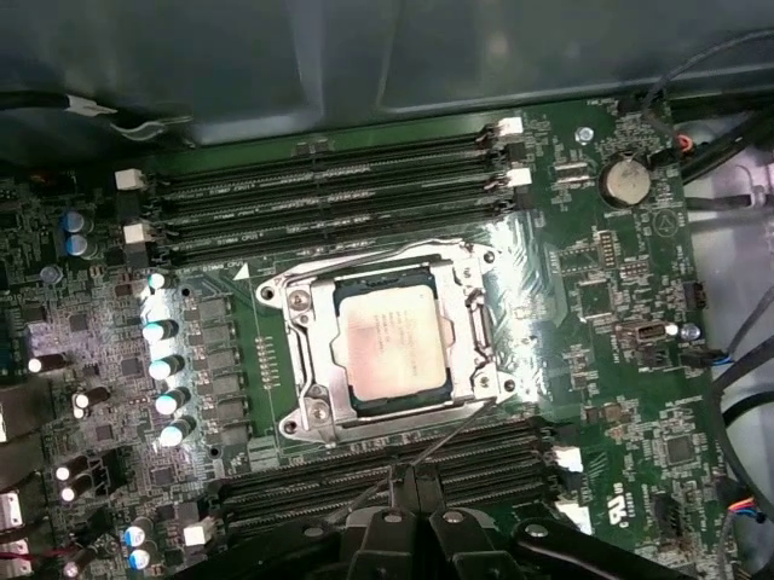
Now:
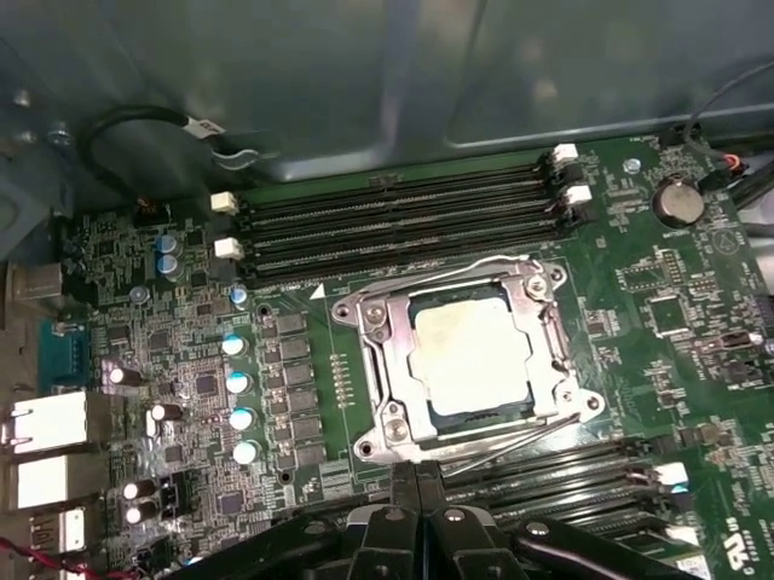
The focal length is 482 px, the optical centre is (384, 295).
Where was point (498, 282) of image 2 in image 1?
[428, 266]
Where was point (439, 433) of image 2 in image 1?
[359, 415]
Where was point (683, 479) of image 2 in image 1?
[577, 461]
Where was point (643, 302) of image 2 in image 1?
[573, 286]
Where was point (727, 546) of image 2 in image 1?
[610, 506]
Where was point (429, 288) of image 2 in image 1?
[356, 272]
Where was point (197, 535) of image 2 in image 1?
[134, 503]
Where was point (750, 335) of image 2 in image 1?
[666, 327]
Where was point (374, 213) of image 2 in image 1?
[300, 187]
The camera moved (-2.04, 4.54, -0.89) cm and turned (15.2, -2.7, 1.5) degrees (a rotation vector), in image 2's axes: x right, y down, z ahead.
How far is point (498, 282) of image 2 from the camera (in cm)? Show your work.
Match in image 1: (428, 266)
Lens distortion: small
With the camera's turn undone = (428, 266) rotated by (-15.2, 2.7, -1.5) degrees = (453, 394)
Shift in y = 394 - 282 = 112 px
Pixels from centre = 394 - 295 = 99 px
Depth = (focal length × move down - pixels from centre × move ahead) / shift = (482 × 4.54 - 99 × (-0.89)) / 112 = (2188.28 - (-88.11)) / 112 = 2276.39 / 112 = 20.3 cm
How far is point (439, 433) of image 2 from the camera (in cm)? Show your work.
Match in image 1: (359, 415)
Lens distortion: small
With the camera's turn undone = (359, 415) rotated by (-15.2, 2.7, -1.5) degrees = (386, 564)
Shift in y = 564 - 433 = 131 px
Pixels from centre = 564 - 295 = 269 px
Depth = (focal length × move down - pixels from centre × move ahead) / shift = (482 × 4.54 - 269 × (-0.89)) / 131 = (2188.28 - (-239.41)) / 131 = 2427.69 / 131 = 18.5 cm
